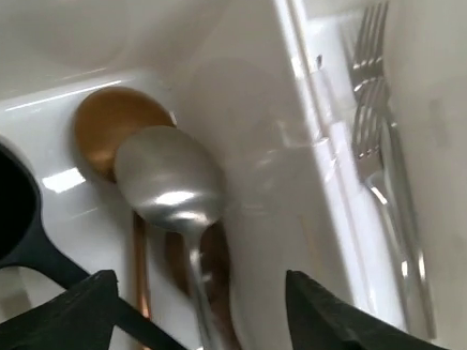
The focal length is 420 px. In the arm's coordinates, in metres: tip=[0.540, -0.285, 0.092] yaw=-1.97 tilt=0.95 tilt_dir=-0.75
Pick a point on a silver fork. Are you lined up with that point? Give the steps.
Silver fork: at (376, 142)
Going straight down, the gripper lands at: (149, 265)
Gap right in the picture ~ 0.147 m
Gap up in the picture ~ 0.070 m
Picture right, in the arm's axes = (cos(yaw), sin(yaw)) = (cos(-1.97), sin(-1.97)) = (-0.389, -0.921)
Picture up, in the arm's axes = (-sin(yaw), cos(yaw)) = (0.921, -0.389)
Move = gap right * picture right + gap up * picture up = 0.147 * (-0.389, -0.921) + 0.070 * (0.921, -0.389) = (0.007, -0.163) m
New position = tip + move = (0.540, -0.285) + (0.007, -0.163) = (0.547, -0.448) m
Distance to move = sqrt(0.007**2 + (-0.163)**2) = 0.163 m
Lined up (within 0.02 m)? 0.163 >= 0.02, so no
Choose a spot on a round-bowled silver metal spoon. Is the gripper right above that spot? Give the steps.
Round-bowled silver metal spoon: at (171, 182)
Going straight down, the gripper lands at: (149, 265)
Gap right in the picture ~ 0.002 m
Gap up in the picture ~ 0.038 m
Picture right, in the arm's axes = (cos(yaw), sin(yaw)) = (cos(-1.97), sin(-1.97)) = (-0.389, -0.921)
Picture up, in the arm's axes = (-sin(yaw), cos(yaw)) = (0.921, -0.389)
Move = gap right * picture right + gap up * picture up = 0.002 * (-0.389, -0.921) + 0.038 * (0.921, -0.389) = (0.034, -0.017) m
New position = tip + move = (0.540, -0.285) + (0.034, -0.017) = (0.574, -0.302) m
Distance to move = sqrt(0.034**2 + (-0.017)**2) = 0.038 m
Lined up (within 0.02 m)? 0.038 >= 0.02, so no
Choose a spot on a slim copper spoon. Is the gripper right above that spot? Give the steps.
Slim copper spoon: at (111, 115)
Going straight down, the gripper lands at: (149, 265)
Gap right in the picture ~ -0.021 m
Gap up in the picture ~ 0.067 m
Picture right, in the arm's axes = (cos(yaw), sin(yaw)) = (cos(-1.97), sin(-1.97)) = (-0.389, -0.921)
Picture up, in the arm's axes = (-sin(yaw), cos(yaw)) = (0.921, -0.389)
Move = gap right * picture right + gap up * picture up = -0.021 * (-0.389, -0.921) + 0.067 * (0.921, -0.389) = (0.070, -0.007) m
New position = tip + move = (0.540, -0.285) + (0.070, -0.007) = (0.610, -0.292) m
Distance to move = sqrt(0.070**2 + (-0.007)**2) = 0.070 m
Lined up (within 0.02 m)? 0.070 >= 0.02, so no
